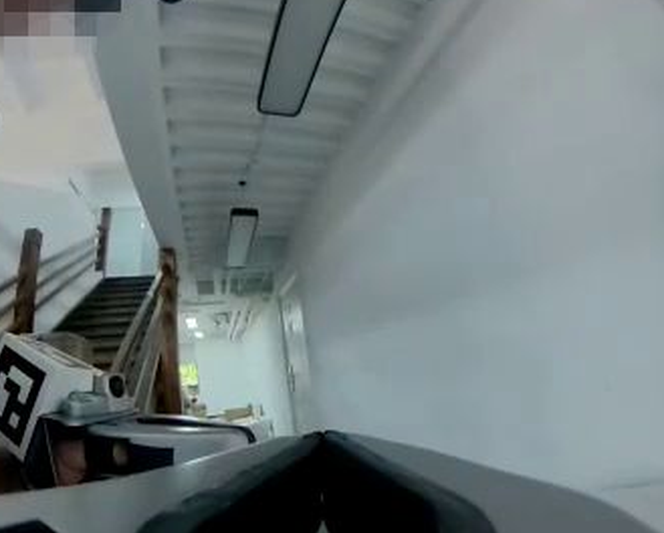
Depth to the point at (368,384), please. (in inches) 73.5 inches
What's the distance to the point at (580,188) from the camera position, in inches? 26.2 inches
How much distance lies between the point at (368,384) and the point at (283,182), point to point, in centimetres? 179.7 centimetres
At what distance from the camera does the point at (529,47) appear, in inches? 29.2 inches
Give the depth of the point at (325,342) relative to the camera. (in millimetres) 2610 millimetres
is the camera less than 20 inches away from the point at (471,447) no
